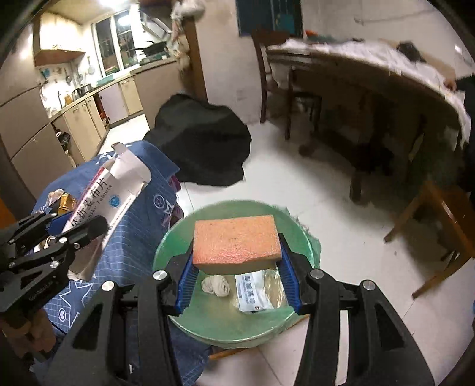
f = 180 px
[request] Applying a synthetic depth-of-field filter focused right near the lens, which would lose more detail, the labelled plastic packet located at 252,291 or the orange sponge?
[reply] The labelled plastic packet.
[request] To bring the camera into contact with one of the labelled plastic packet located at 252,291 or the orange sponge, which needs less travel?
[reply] The orange sponge.
